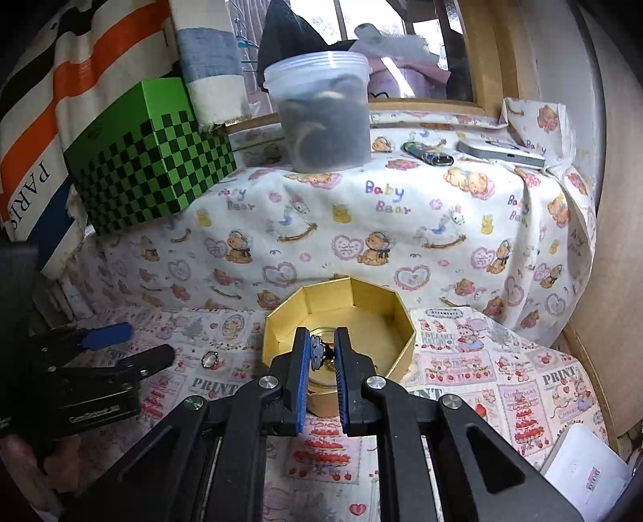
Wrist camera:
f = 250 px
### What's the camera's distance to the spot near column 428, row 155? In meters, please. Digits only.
0.183

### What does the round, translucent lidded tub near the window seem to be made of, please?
Plastic

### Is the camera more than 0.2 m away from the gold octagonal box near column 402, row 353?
nope

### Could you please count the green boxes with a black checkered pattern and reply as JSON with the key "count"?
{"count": 1}

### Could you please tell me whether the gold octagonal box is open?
Yes, it is open.

